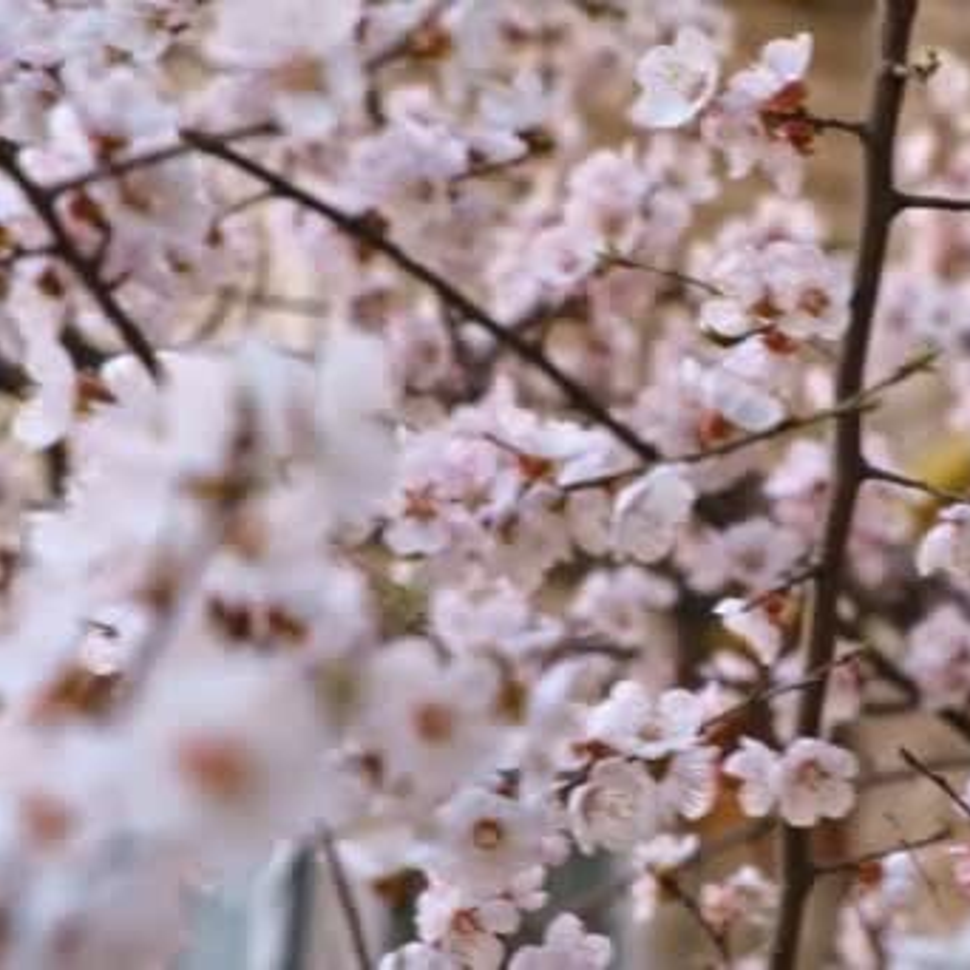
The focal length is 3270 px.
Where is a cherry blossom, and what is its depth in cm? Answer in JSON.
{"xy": [795, 781], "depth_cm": 72.0}
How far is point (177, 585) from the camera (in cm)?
49.0
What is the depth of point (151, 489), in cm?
49.4
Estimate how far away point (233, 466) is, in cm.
49.3
